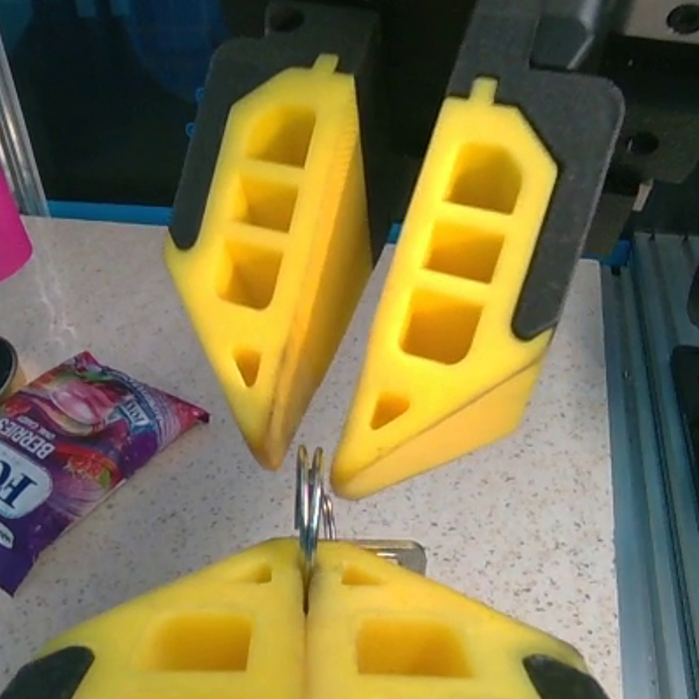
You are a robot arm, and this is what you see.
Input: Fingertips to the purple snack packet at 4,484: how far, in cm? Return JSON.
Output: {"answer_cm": 36.1}
